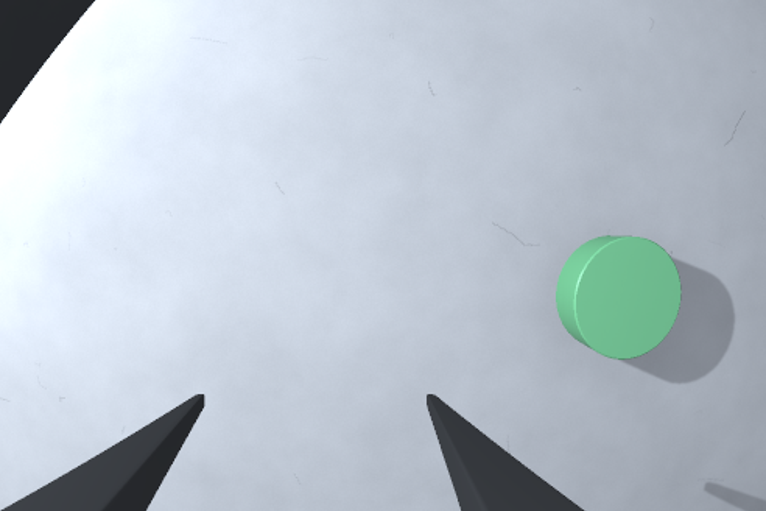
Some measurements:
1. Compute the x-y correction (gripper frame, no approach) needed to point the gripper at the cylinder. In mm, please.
Right: 125 millimetres and up: 19 millimetres
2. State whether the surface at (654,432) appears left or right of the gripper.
Right
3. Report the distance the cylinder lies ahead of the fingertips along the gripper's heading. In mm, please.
53 millimetres
